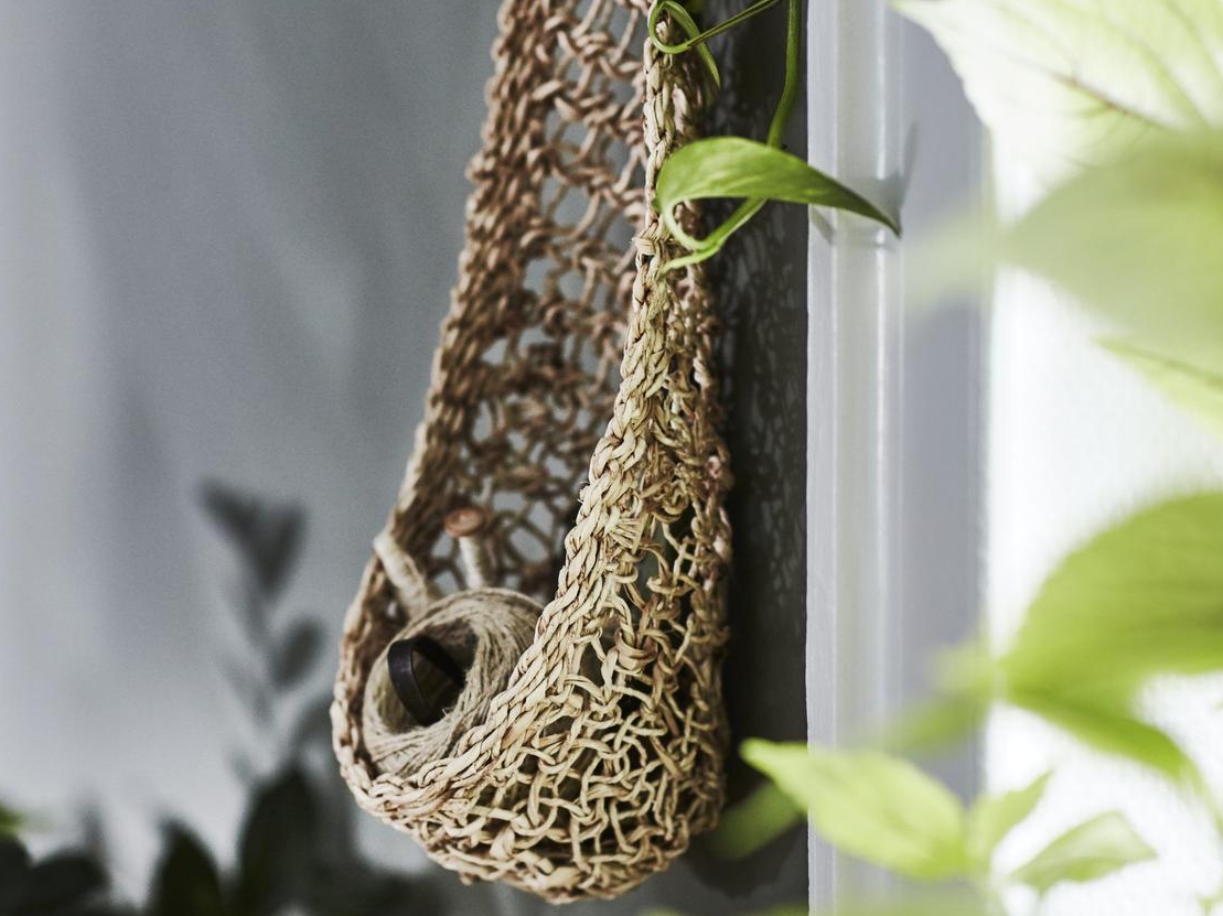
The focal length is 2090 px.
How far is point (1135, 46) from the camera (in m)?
0.307
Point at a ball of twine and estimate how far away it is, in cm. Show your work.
Pixel: (474, 648)
Endpoints: (376, 764), (518, 592)
Size in the image = sqrt((518 - 376)^2 + (764 - 592)^2) = 223 px
Actual size ≈ 8.0 cm
Distance from the camera = focal length * actual size / size in the image = 2090 * 8.0 / 223 = 75.0 cm
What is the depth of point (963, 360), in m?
0.589
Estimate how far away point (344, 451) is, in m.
1.000
